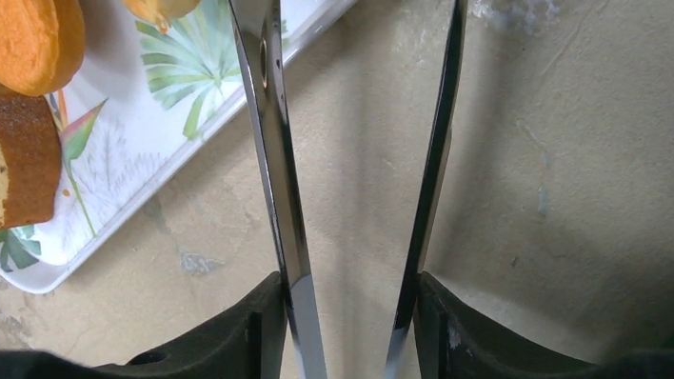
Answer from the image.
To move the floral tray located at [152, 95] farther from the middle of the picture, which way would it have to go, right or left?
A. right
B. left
B
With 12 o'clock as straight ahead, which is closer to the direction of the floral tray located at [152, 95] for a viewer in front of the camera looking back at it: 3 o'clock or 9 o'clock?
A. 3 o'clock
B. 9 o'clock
A
